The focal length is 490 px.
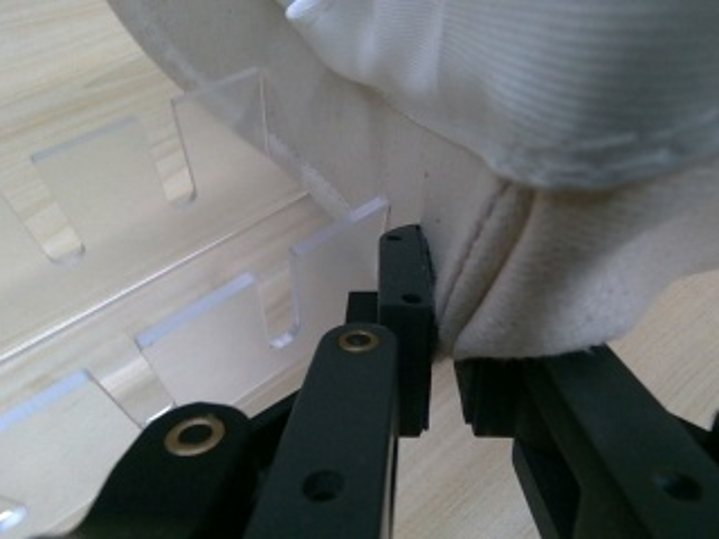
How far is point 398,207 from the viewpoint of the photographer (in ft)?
0.381

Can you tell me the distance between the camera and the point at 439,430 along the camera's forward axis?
164 millimetres

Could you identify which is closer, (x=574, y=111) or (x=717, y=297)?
(x=574, y=111)

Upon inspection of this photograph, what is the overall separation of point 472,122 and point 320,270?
57 millimetres

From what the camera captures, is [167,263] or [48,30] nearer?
[167,263]

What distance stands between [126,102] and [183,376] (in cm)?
17.3

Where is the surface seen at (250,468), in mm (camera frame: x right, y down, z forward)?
(-14, 25, 63)

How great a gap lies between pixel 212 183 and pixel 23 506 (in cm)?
10.9

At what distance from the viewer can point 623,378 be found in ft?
0.217

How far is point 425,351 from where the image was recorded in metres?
0.084

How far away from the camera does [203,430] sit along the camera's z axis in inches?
2.53

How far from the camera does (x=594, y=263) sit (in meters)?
0.061

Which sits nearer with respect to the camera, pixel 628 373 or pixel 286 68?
pixel 628 373

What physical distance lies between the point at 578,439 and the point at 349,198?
0.113 metres

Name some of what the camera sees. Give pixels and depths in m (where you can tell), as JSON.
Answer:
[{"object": "clear acrylic rack", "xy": [95, 259]}, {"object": "fabric", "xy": [623, 259], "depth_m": 0.062}]

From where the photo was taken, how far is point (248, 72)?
154 mm

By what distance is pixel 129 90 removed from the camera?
25.0 cm

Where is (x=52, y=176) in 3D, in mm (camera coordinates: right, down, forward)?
(-84, -26, 141)
